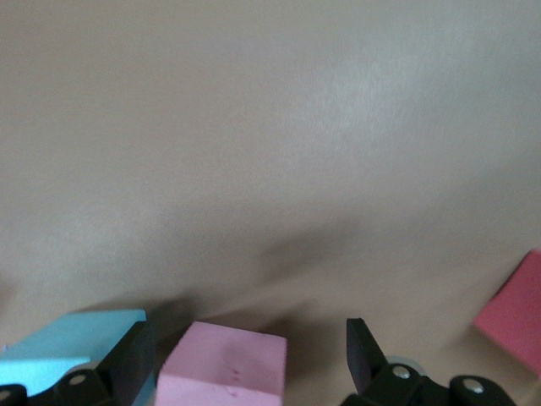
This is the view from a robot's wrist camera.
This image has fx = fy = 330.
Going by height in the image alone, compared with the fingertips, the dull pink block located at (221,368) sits lower.
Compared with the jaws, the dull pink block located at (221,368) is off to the left.
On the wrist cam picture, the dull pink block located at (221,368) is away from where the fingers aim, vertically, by 30 millimeters down.
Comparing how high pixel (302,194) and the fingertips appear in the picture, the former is higher.
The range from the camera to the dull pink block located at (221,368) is 176 millimeters.
